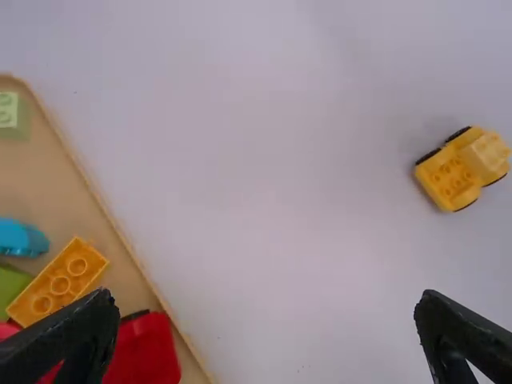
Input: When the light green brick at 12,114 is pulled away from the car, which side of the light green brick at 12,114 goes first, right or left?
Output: left
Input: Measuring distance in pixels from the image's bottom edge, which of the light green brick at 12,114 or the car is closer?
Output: the car
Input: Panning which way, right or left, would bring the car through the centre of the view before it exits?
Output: right
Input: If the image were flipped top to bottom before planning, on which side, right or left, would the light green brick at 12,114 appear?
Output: left
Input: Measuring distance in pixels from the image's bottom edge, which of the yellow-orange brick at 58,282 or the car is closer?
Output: the yellow-orange brick
